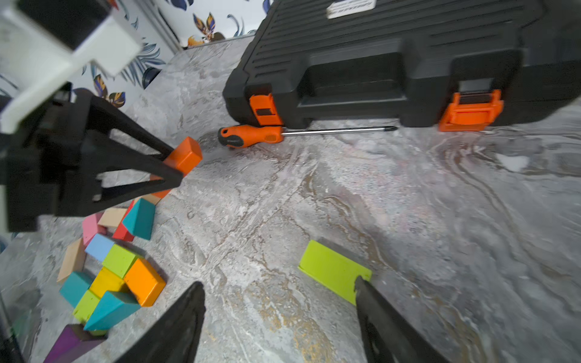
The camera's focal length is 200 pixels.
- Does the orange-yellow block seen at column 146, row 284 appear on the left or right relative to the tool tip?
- Left, as far as I can tell.
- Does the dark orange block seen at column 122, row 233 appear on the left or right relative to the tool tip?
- Left, as far as I can tell.
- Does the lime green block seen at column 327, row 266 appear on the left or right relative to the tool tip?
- Right, as far as I can tell.
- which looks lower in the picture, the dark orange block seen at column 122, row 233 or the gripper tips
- In the picture, the gripper tips appear lower than the dark orange block seen at column 122, row 233.
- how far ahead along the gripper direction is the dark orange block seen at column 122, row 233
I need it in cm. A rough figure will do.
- Roughly 18 cm.
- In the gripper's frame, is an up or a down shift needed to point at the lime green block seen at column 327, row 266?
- In the gripper frame, the vertical direction toward the lime green block seen at column 327, row 266 is down.
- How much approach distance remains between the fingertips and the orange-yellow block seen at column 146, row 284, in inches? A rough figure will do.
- 4 in.
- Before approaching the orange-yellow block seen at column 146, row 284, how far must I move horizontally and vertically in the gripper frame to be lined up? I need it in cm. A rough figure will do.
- The gripper should go 17 cm to the left and 13 cm down.
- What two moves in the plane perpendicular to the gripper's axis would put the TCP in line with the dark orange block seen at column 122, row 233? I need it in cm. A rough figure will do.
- To line the gripper up with the dark orange block seen at column 122, row 233 in its own frame, it should move 25 cm to the left and 13 cm down.
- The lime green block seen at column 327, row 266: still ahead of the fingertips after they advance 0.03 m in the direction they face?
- Yep.
